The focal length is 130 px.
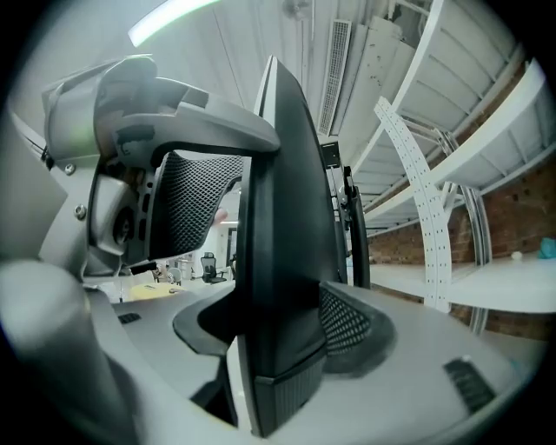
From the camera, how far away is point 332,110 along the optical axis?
1.092m

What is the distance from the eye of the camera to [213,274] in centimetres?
332.3

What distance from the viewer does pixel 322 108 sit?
1.143 meters

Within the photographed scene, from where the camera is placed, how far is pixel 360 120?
1.104 metres

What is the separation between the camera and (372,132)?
4.024 feet

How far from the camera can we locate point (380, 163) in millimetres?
850

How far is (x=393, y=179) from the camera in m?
1.039

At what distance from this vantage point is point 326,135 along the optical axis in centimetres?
142.2

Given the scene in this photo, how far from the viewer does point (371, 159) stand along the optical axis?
2.671 ft
